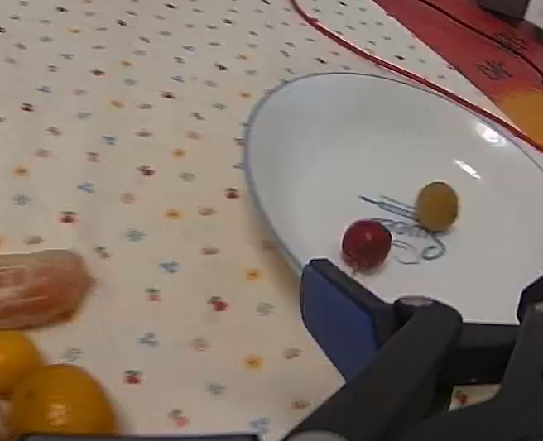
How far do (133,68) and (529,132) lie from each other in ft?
1.10

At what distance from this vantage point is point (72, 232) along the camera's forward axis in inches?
10.87

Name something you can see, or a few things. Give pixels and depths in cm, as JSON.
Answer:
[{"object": "peeled orange segment", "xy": [26, 288], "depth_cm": 22.3}]

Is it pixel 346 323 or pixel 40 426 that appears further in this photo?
pixel 40 426

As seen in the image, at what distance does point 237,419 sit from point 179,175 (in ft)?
0.47

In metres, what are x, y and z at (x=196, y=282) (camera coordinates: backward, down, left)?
(-0.282, 0.029, 0.034)

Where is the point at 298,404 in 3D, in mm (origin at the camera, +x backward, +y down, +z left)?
(-252, 77, -14)

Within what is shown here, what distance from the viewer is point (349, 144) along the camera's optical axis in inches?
14.73

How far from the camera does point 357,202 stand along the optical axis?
1.144ft

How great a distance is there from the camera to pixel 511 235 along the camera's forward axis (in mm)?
361

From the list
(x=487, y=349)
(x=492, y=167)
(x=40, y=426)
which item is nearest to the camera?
(x=487, y=349)

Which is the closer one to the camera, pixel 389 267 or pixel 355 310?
pixel 355 310

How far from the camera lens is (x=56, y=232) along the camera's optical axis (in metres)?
0.27

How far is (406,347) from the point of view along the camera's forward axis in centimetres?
9.4

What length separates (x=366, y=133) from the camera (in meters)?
0.38

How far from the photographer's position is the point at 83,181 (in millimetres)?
301

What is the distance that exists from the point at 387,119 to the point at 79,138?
0.19m

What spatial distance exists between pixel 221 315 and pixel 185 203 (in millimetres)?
69
